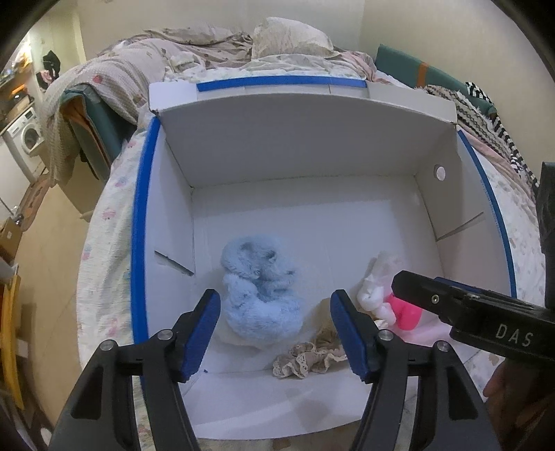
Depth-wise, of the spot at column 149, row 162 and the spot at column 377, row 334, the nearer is the spot at column 377, row 334.
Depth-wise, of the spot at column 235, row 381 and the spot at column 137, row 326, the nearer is the spot at column 137, row 326.
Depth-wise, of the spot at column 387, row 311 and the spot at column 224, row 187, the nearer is the spot at column 387, row 311.
